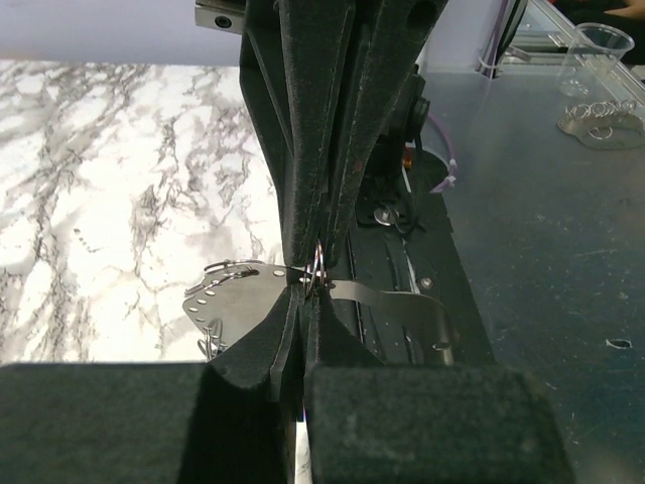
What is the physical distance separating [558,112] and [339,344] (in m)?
0.726

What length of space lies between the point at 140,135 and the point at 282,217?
0.494 m

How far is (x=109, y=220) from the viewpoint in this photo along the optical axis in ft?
1.469

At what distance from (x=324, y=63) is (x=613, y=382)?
42.0 centimetres

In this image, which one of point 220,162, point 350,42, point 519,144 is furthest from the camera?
point 519,144

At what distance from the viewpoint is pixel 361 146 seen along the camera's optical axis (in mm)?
115

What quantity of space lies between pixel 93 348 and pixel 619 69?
0.958m

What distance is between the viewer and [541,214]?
50.1 cm

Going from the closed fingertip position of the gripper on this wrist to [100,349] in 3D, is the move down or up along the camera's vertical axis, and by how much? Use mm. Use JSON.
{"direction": "down", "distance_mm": 74}

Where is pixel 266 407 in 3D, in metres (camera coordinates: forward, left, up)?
(0.050, 0.007, -0.020)

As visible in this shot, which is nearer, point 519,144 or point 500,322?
point 500,322

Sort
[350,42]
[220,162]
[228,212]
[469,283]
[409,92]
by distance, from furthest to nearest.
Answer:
[220,162], [228,212], [469,283], [409,92], [350,42]

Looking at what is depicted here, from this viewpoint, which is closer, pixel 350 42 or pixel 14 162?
pixel 350 42

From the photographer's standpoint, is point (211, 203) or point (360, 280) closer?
point (360, 280)

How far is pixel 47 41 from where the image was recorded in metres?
0.648

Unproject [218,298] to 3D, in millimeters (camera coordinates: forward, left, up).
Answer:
(155, 42, -20)

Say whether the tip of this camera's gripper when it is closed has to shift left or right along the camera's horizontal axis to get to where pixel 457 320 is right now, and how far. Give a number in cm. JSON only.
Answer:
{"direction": "right", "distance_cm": 13.9}

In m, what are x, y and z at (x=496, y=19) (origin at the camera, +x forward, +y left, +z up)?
(0.652, -0.284, 0.379)

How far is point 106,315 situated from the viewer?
0.376m

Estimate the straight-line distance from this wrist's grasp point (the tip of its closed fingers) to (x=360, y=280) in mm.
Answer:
278

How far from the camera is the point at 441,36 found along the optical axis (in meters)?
0.683

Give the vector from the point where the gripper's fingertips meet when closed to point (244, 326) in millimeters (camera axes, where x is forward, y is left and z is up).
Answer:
(13, 27, -14)

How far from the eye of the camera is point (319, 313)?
11.1cm

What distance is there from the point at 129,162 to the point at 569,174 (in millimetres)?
602

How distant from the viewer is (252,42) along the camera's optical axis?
12.8 centimetres

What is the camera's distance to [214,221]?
0.458m

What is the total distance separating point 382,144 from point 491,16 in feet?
1.283
